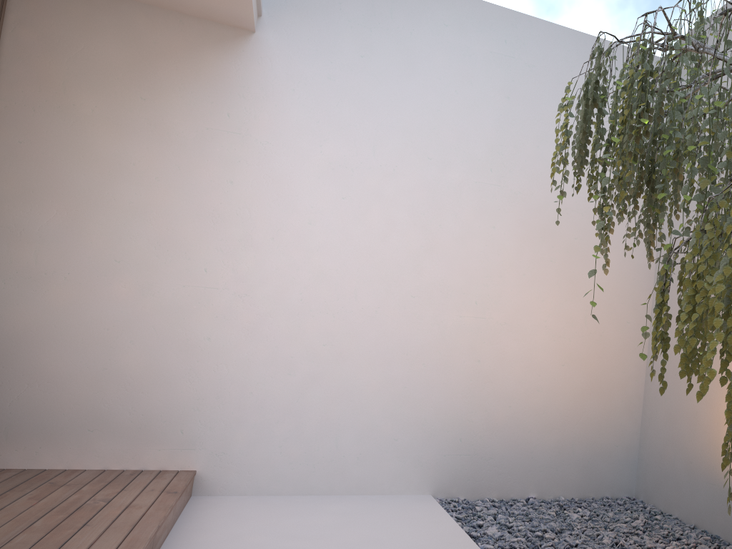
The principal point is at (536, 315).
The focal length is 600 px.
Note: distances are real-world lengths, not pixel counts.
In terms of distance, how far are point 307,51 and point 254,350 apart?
1767 millimetres

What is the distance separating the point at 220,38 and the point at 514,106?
176 cm

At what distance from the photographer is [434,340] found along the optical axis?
3.77 metres

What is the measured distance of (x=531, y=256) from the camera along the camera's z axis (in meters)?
4.03

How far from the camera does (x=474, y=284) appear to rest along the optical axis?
3.87 m

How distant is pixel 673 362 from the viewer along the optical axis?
4.06m

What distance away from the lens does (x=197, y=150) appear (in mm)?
3293

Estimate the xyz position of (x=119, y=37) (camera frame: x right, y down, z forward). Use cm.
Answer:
(-222, -146, 317)

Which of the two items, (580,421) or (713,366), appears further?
(580,421)

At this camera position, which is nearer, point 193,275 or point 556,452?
point 193,275

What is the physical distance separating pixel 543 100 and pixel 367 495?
278 centimetres

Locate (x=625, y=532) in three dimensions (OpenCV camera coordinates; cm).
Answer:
(53, 121, 336)

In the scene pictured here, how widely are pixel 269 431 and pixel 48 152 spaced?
1.81 metres

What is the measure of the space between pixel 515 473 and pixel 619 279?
1.51 meters

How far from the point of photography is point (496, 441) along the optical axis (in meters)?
3.90

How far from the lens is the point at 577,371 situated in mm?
4139

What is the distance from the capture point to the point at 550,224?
4.09 m

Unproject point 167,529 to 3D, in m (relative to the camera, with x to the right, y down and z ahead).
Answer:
(-1.55, 0.91, 2.56)

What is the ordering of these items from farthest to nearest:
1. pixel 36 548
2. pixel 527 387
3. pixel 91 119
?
1. pixel 527 387
2. pixel 91 119
3. pixel 36 548

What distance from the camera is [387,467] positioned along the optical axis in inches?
143

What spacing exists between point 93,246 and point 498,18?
2.73 meters

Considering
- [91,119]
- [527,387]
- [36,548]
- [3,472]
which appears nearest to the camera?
[36,548]
